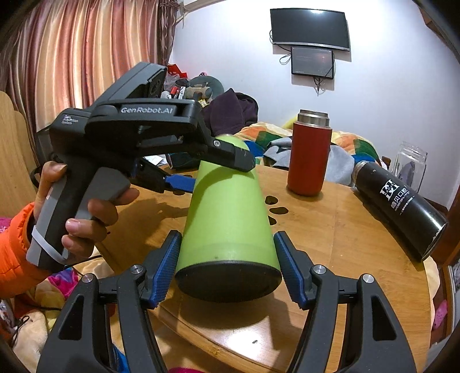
Suppose a cable pulls the red thermos and the green cup toward the lens at the same speed. Does the red thermos arrive first?
[A] no [B] yes

[A]

Interpolating halfway from the green cup toward the red thermos, is the new point to the right or left of where you started?
[A] right [B] left

[A]

If someone looked at this image through the back of the sheet, on which side of the green cup would they see the red thermos, left or right?
[A] right [B] left

[B]

If the two objects were slid sideways until they lined up along the camera's line of sight, which would be blocked from view, the red thermos or the green cup?
[A] the red thermos [B] the green cup

[A]

